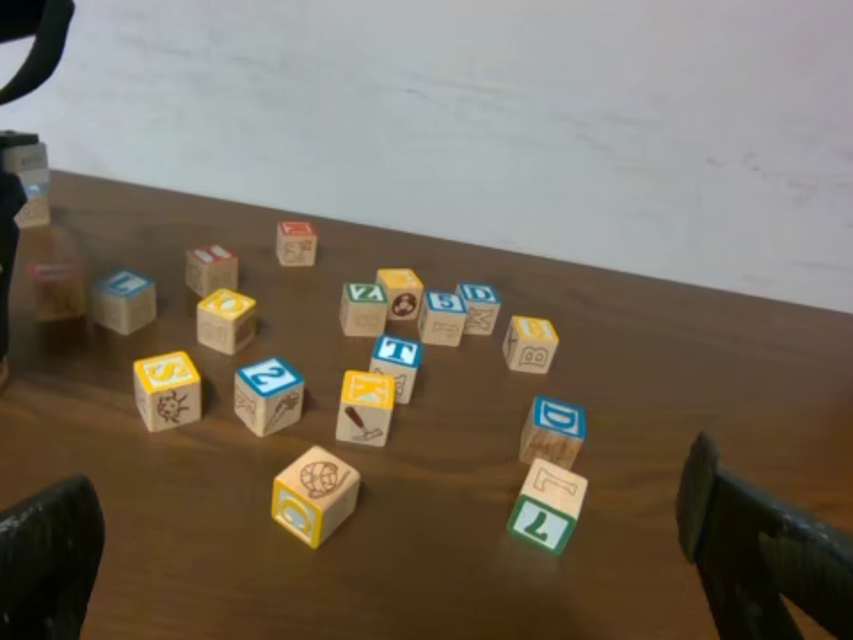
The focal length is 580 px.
Which direction, right or left, would a camera pan that heads away from the pale block located at (166, 376)?
Answer:
right
If you cut out the green block located at (541, 525) and the pale block located at (166, 376) and pasted them in a row keeping their left-to-right order, which would be leftmost, the green block located at (541, 525) or the pale block located at (166, 376)?
Answer:
the pale block
If rows were numbered upward starting from the bottom edge, which of the green block located at (541, 525) or the pale block located at (166, 376) would be in a lower-numbered row?
Answer:
the green block
If the items were listed from top to bottom as they appear in the image, would the pale block located at (166, 376) come after the green block located at (541, 525)?
Answer:
no
